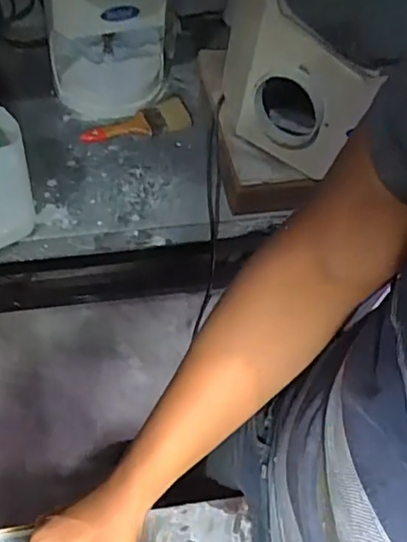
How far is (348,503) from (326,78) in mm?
550

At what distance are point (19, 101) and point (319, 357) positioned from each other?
765mm

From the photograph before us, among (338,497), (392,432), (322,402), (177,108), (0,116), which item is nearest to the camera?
(392,432)

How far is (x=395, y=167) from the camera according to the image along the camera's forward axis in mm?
350

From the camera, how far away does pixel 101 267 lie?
0.89 m

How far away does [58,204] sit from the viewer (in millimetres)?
885

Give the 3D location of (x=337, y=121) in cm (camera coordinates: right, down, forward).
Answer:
(17.9, -20.1, 79.6)

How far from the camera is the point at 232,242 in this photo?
88.9 cm

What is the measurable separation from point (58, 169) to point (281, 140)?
1.185 ft

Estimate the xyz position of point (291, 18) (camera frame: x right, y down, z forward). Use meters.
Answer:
(0.103, -0.304, 0.714)

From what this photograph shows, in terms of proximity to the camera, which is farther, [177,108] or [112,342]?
[112,342]

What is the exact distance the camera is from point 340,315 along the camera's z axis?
448 millimetres

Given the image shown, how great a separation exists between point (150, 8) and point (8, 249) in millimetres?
446

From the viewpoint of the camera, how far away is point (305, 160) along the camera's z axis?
860 mm

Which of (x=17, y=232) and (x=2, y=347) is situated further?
(x=2, y=347)

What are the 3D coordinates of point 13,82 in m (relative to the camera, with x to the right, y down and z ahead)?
(-0.345, -0.338, 0.996)

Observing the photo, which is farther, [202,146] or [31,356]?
[31,356]

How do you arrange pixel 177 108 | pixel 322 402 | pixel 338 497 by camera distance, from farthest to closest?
pixel 177 108 > pixel 322 402 > pixel 338 497

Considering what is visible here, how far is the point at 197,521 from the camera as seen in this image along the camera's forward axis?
2.088 ft

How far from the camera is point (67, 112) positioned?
988 mm

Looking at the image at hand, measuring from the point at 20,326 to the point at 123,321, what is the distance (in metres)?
0.29

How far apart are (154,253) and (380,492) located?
58.5cm

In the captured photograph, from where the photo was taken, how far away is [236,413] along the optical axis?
0.48 m
